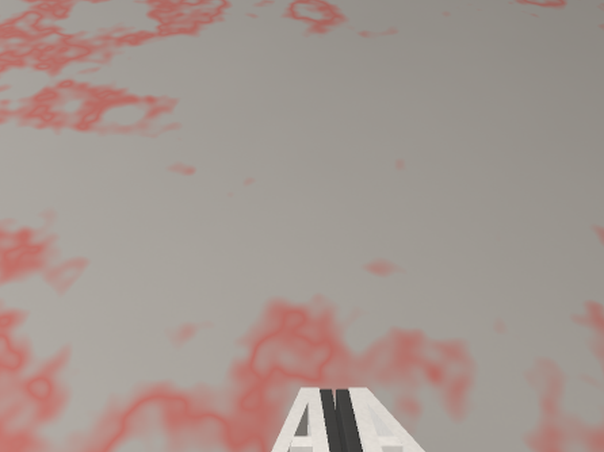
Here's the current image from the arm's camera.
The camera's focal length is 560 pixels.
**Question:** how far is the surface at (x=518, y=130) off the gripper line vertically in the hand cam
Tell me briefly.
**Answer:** Just 4 centimetres up.

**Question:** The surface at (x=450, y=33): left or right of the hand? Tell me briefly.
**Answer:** Right for the surface at (x=450, y=33).

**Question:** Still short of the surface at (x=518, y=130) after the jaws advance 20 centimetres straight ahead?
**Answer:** No

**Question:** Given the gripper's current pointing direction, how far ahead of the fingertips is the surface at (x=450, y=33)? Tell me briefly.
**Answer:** Roughly 16 centimetres.

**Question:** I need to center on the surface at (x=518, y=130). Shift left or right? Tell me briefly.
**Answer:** Right, that's it.

